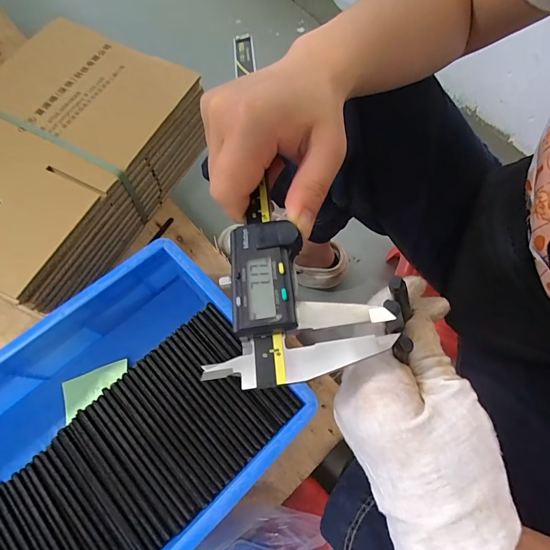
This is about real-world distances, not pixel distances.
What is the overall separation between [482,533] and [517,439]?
0.839 ft

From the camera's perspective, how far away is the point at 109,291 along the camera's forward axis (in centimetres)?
45.8

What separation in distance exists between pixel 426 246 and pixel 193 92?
0.44 metres

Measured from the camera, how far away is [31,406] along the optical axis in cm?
49.9

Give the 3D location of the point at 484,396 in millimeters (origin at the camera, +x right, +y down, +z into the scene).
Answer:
(219, 128, 347)

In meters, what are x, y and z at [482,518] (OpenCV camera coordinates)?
(0.085, 0.100, 0.135)

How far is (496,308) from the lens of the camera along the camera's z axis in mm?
356

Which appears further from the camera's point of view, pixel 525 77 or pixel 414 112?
pixel 525 77

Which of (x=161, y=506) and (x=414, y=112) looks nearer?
(x=414, y=112)

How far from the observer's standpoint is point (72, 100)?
1.759 ft

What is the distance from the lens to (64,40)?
56.4cm

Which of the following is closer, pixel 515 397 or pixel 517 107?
pixel 515 397

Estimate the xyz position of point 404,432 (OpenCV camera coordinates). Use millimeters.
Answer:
(53, 65, 138)

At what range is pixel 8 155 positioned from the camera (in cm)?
49.6

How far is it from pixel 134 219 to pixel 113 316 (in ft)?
0.53

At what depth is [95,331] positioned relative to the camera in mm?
495

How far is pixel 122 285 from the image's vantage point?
1.527ft

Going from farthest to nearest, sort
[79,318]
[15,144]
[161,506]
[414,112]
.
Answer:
1. [15,144]
2. [79,318]
3. [161,506]
4. [414,112]

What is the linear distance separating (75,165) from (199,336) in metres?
0.29

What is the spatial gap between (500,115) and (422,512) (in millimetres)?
863

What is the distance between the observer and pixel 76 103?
532 mm

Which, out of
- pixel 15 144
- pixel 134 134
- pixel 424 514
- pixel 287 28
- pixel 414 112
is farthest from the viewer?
pixel 287 28

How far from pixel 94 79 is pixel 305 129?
20.87 inches
